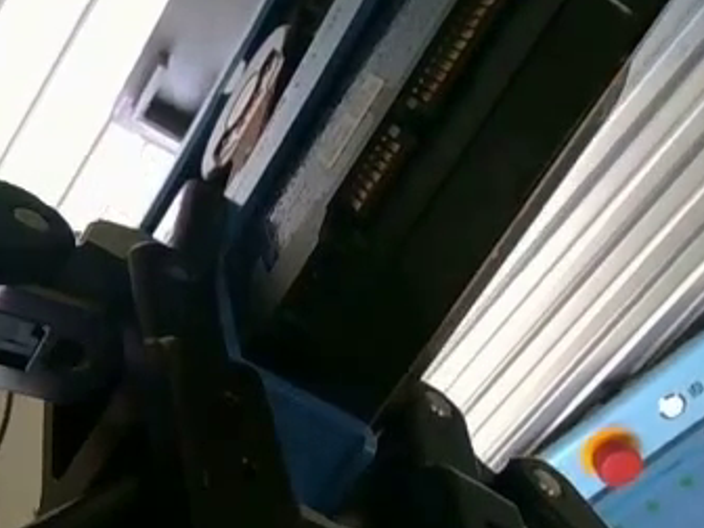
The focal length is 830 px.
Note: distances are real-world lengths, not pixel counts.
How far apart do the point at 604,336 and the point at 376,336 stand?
1.572 feet

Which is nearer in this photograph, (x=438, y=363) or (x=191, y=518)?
(x=191, y=518)

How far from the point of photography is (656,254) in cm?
54.9

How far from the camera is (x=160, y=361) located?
0.091m

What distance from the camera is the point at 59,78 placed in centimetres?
43.8

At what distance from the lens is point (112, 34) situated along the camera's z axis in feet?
1.426

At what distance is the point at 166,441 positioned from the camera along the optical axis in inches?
3.22

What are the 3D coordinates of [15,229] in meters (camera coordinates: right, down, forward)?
(-0.043, -0.004, 0.101)

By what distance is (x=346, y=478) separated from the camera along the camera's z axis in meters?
0.117

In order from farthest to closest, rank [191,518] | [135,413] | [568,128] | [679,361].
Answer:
1. [679,361]
2. [568,128]
3. [135,413]
4. [191,518]

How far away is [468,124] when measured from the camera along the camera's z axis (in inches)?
4.41

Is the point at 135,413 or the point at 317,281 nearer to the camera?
the point at 135,413

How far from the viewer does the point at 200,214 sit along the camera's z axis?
0.475ft

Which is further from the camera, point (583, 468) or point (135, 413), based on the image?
point (583, 468)

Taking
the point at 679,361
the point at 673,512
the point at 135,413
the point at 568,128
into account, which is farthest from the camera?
the point at 673,512

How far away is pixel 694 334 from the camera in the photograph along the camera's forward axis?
1.889ft

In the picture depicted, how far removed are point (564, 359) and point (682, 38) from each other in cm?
20.7

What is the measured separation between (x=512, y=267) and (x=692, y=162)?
12.1cm

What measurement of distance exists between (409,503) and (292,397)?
0.021 m

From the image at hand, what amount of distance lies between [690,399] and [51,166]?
1.379 feet

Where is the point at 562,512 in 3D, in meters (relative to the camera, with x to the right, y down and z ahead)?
(0.028, 0.034, 0.115)

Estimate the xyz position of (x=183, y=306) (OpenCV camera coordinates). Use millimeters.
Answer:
(-22, 6, 106)
